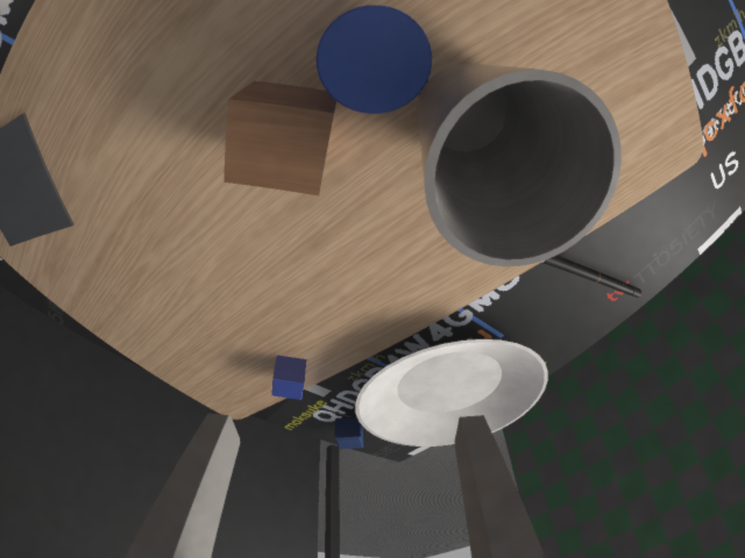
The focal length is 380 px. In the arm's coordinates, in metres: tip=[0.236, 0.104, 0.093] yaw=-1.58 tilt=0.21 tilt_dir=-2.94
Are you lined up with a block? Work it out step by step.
Block: pixel (278, 136)
Spot straight below the gripper: (346, 198)
Error right in the picture ≈ -0.022 m
Error up in the picture ≈ 0.049 m
Picture right, in the arm's axes = (cos(yaw), sin(yaw)) = (cos(-1.58), sin(-1.58)) = (-0.009, -1.000)
Picture up, in the arm's axes = (-sin(yaw), cos(yaw)) = (1.000, -0.009)
Move = error right * picture right + error up * picture up = -0.022 * (-0.009, -1.000) + 0.049 * (1.000, -0.009) = (0.049, 0.022) m
Goal = tip + move = (0.236, 0.104) + (0.049, 0.022) = (0.285, 0.126) m
Length of the move = sqrt(0.049^2 + 0.022^2) = 0.054 m
Lined up (within 0.02 m)? 0.054 >= 0.02, so no
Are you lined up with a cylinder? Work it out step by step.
Cylinder: pixel (374, 59)
Spot straight below the gripper: (346, 198)
Error right in the picture ≈ 0.013 m
Error up in the picture ≈ 0.076 m
Picture right, in the arm's axes = (cos(yaw), sin(yaw)) = (cos(-1.58), sin(-1.58)) = (-0.009, -1.000)
Picture up, in the arm's axes = (-sin(yaw), cos(yaw)) = (1.000, -0.009)
Move = error right * picture right + error up * picture up = 0.013 * (-0.009, -1.000) + 0.076 * (1.000, -0.009) = (0.076, -0.014) m
Goal = tip + move = (0.236, 0.104) + (0.076, -0.014) = (0.312, 0.090) m
Length of the move = sqrt(0.076^2 + (-0.014)^2) = 0.077 m
Lined up (within 0.02 m)? 0.077 >= 0.02, so no
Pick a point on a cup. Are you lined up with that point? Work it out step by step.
Cup: pixel (515, 161)
Spot straight below the gripper: (346, 198)
Error right in the picture ≈ 0.077 m
Error up in the picture ≈ 0.032 m
Picture right, in the arm's axes = (cos(yaw), sin(yaw)) = (cos(-1.58), sin(-1.58)) = (-0.009, -1.000)
Picture up, in the arm's axes = (-sin(yaw), cos(yaw)) = (1.000, -0.009)
Move = error right * picture right + error up * picture up = 0.077 * (-0.009, -1.000) + 0.032 * (1.000, -0.009) = (0.031, -0.077) m
Goal = tip + move = (0.236, 0.104) + (0.031, -0.077) = (0.267, 0.027) m
Length of the move = sqrt(0.031^2 + (-0.077)^2) = 0.083 m
Lined up (within 0.02 m)? 0.083 >= 0.02, so no
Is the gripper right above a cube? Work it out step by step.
Cube: pixel (289, 377)
Spot straight below the gripper: (346, 198)
Error right in the picture ≈ -0.050 m
Error up in the picture ≈ -0.127 m
Picture right, in the arm's axes = (cos(yaw), sin(yaw)) = (cos(-1.58), sin(-1.58)) = (-0.009, -1.000)
Picture up, in the arm's axes = (-sin(yaw), cos(yaw)) = (1.000, -0.009)
Move = error right * picture right + error up * picture up = -0.050 * (-0.009, -1.000) + (-0.127) * (1.000, -0.009) = (-0.127, 0.051) m
Goal = tip + move = (0.236, 0.104) + (-0.127, 0.051) = (0.109, 0.155) m
Length of the move = sqrt((-0.127)^2 + 0.051^2) = 0.137 m
Lined up (within 0.02 m)? 0.137 >= 0.02, so no
